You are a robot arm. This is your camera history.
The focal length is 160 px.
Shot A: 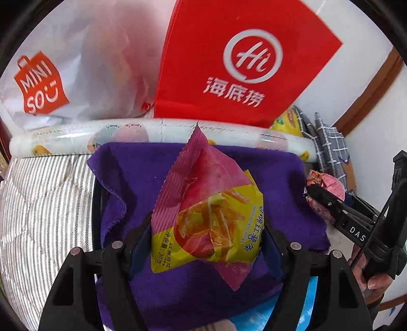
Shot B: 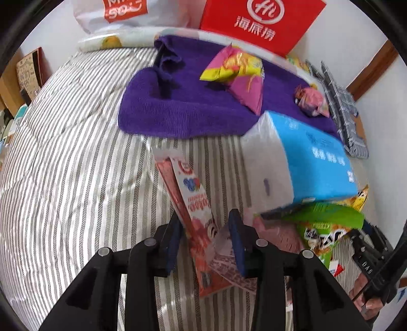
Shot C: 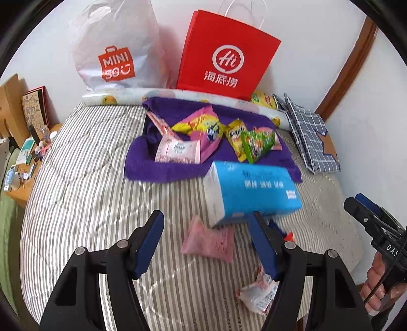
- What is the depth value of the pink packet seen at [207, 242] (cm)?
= 19.2
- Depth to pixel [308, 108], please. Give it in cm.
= 61.3
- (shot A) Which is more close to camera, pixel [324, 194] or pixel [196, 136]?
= pixel [196, 136]
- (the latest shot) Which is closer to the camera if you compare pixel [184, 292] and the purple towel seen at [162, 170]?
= pixel [184, 292]
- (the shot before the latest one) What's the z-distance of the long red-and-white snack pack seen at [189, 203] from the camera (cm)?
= 10.7
